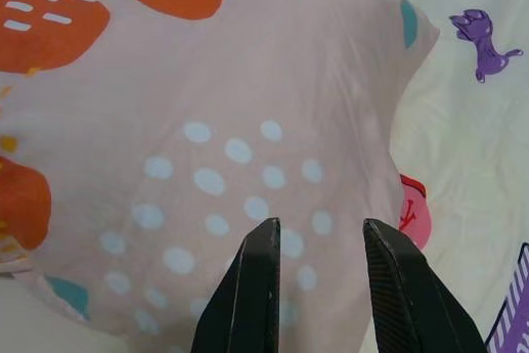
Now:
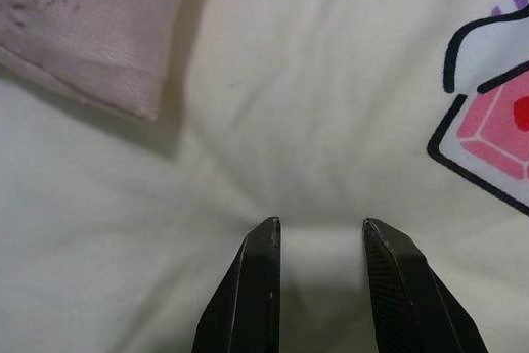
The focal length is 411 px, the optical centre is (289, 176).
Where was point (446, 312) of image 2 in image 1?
on the gripper
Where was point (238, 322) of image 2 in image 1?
on the gripper
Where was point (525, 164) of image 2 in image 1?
out of view
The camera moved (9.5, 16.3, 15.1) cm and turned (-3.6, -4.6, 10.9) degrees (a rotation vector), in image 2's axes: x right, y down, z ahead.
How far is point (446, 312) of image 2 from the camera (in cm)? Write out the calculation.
In image 1: it moves with the camera, so can't triangulate
Depth by eye ≈ 7.4 cm
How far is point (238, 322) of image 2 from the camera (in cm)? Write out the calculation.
In image 1: it moves with the camera, so can't triangulate
Depth by eye ≈ 7.1 cm
